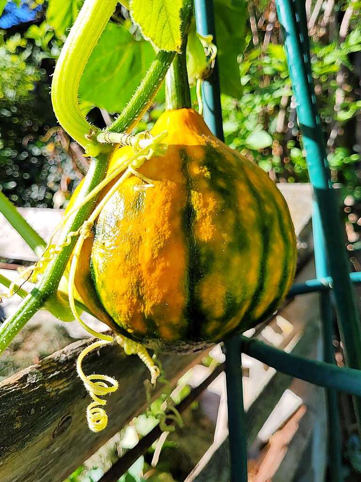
As for the green leaf underside at (115, 69) and the striped gourd, the farther away is the green leaf underside.
Weighing the surface at (124, 39) against the squash stem at (178, 83) for camera distance, the nearer is the squash stem at (178, 83).
The distance of the squash stem at (178, 83) from the striped gourd at (189, 243) is about 109 mm.
